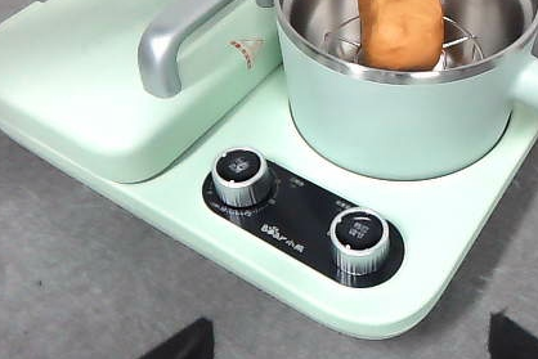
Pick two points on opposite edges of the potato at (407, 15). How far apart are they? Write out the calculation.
Actual span ≈ 5.1 cm
Opposite edges: (359, 15), (443, 15)
Apparent span = 443 − 359 = 84 px
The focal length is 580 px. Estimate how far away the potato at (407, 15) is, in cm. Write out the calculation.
Distance = focal length × actual span ÷ apparent span = 580 × 5.1 ÷ 84 = 35.2 cm
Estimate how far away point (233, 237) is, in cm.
33.7
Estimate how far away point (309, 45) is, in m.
0.31
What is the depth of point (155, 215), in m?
0.36
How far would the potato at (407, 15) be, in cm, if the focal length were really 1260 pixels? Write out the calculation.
Distance = focal length × actual span ÷ apparent span = 1260 × 5.1 ÷ 84 = 76.5 cm
